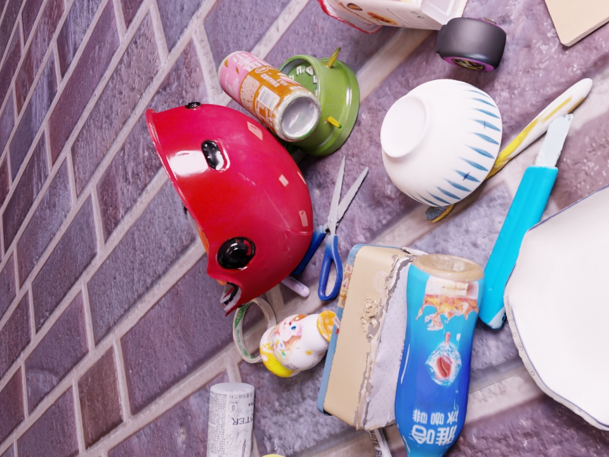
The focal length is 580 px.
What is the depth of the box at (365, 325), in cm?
55.3
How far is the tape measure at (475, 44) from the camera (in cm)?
51.7
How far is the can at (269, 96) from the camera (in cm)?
65.0
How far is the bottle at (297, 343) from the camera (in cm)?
66.0
